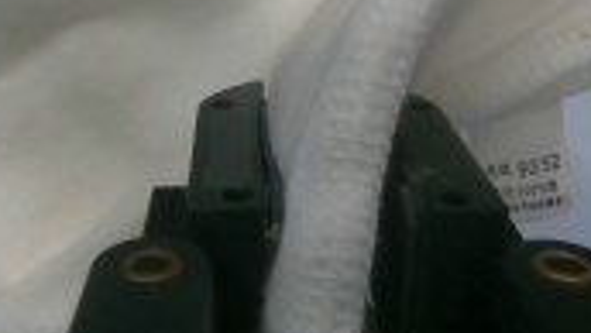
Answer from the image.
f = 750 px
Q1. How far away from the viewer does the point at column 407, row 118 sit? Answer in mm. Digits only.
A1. 94

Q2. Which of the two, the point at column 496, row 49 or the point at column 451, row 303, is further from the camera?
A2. point at column 496, row 49

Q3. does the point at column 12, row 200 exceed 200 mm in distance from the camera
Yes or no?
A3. no

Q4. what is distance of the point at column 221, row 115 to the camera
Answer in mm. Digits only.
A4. 91

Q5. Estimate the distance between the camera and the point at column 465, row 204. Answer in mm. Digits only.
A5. 75

